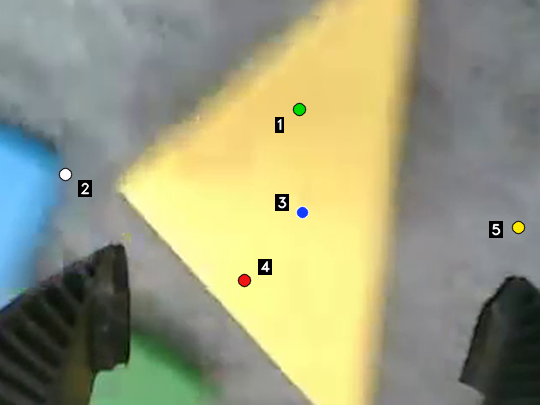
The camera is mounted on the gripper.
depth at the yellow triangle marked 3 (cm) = 14.6
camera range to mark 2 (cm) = 15.0
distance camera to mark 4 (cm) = 14.8
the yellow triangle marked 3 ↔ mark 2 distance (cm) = 4.8
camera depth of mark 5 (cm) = 15.7
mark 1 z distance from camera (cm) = 14.1
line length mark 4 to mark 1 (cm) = 3.4
